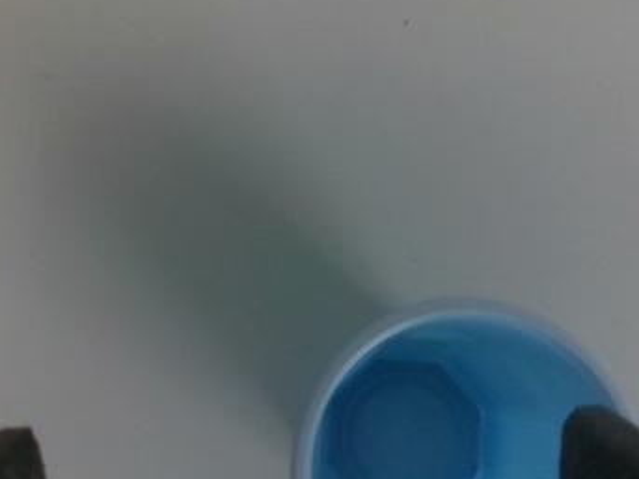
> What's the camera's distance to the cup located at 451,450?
Roughly 249 millimetres
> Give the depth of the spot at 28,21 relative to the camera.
Roughly 259 millimetres
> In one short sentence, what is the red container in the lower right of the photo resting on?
The container is blue rather than red, and it rests on a plain, pale surface.
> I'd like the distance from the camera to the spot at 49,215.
Roughly 250 millimetres
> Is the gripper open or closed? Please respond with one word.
Open
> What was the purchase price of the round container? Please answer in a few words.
The photo cannot show that.
